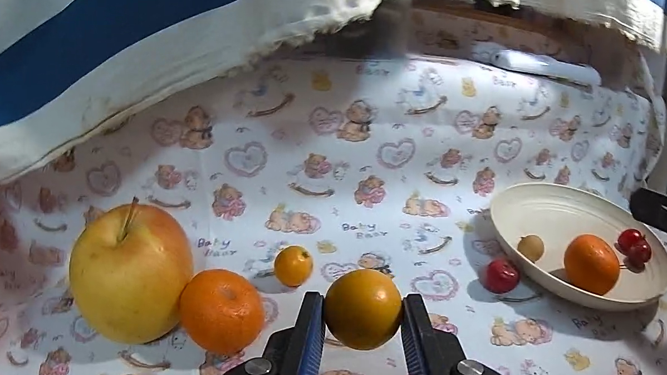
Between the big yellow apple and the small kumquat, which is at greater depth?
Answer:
small kumquat
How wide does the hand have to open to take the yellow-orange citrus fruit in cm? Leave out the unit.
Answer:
2.7
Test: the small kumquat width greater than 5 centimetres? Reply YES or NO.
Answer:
NO
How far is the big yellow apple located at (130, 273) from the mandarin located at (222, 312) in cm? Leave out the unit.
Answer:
5.5
